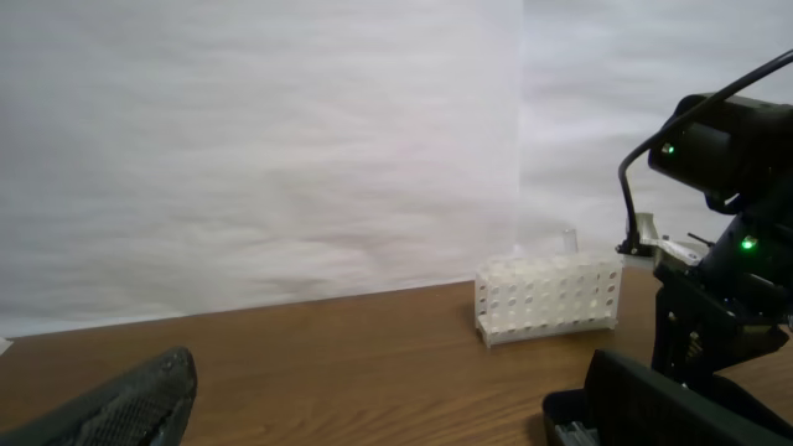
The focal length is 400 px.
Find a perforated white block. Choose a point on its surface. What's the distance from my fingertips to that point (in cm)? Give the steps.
Where the fingertips would meet: at (388, 372), depth ≈ 9.6 cm
Perforated white block: at (543, 296), depth ≈ 50.8 cm
Ahead = object depth − fingertip depth = 50.8 − 9.6 = 41.2 cm
Right of the fingertips ≈ 19.7 cm
Down from the fingertips ≈ 5.7 cm
Straight-line distance = √(ahead² + right² + down²) = √(41.2² + 19.7² + 5.7²) = 46.0 cm
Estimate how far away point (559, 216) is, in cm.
67.4
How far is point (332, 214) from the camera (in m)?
0.621
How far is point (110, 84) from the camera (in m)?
0.528
